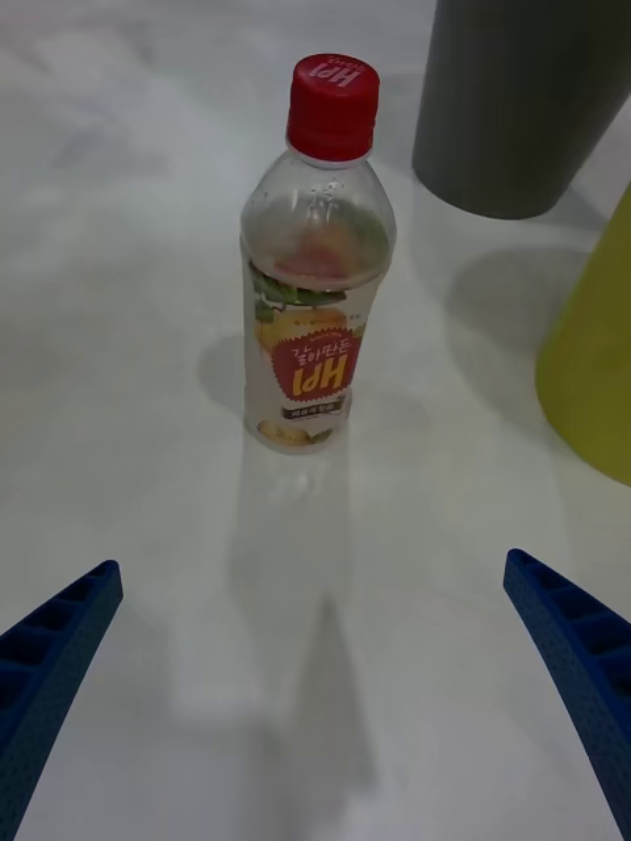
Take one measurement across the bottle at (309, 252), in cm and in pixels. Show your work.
Physical size ≈ 6.3 cm
Endpoints: (242, 252), (391, 252)
Apparent size = 391 − 242 = 149 px
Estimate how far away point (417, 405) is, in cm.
36.1
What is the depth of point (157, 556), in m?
0.286
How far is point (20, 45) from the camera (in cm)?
56.5
